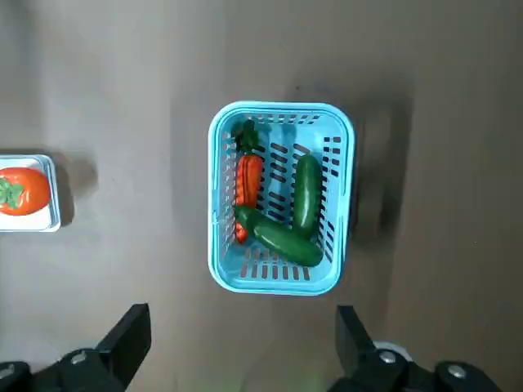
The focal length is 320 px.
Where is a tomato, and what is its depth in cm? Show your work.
Pixel: (24, 185)
Endpoints: (25, 167), (25, 214)
Size in the image = 214 - 167 = 47 px
True size ≈ 7.8 cm
Distance from the camera = focal length · true size / size in the image = 320 · 7.8 / 47 = 53.1 cm
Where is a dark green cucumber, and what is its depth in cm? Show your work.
Pixel: (273, 234)
Endpoints: (234, 213), (319, 262)
Size in the image = √((319 - 234)² + (262 - 213)²) = 98 px
True size ≈ 16.5 cm
Distance from the camera = focal length · true size / size in the image = 320 · 16.5 / 98 = 53.9 cm
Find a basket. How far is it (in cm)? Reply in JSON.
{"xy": [292, 130], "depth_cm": 57.1}
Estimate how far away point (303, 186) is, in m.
0.552
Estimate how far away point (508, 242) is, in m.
0.595
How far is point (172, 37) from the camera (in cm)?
55.0
